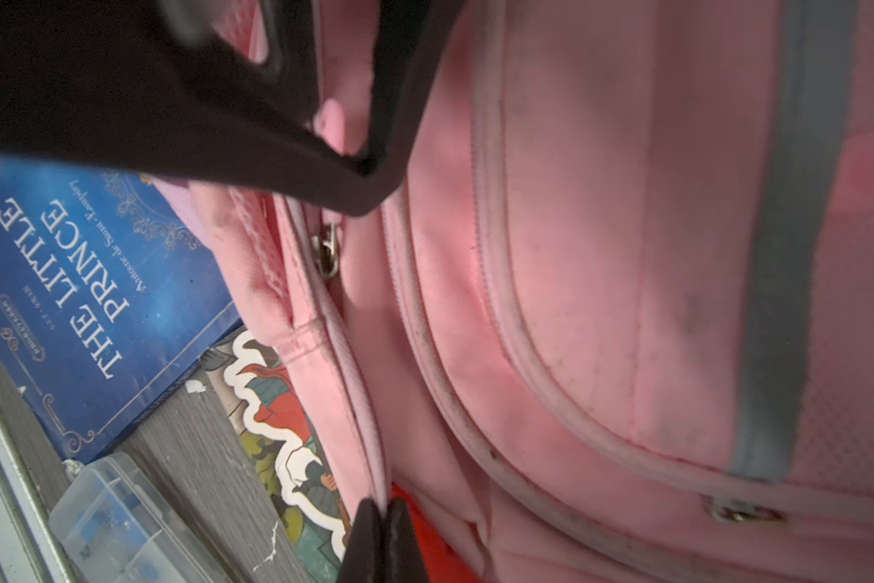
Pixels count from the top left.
From the wrist camera's point of view, how high or low is the dark navy book @ [89, 285] relative to the gripper's aim in centimeters?
=> Moving 2.3 centimetres up aligns it.
Tell me which way, left or right, the TCP should go for the dark navy book @ [89, 285].
=> I'm going with left.
How far is the dark navy book @ [89, 285] from where the picture was taken in centimeters?
=> About 17.3 centimetres from the camera.
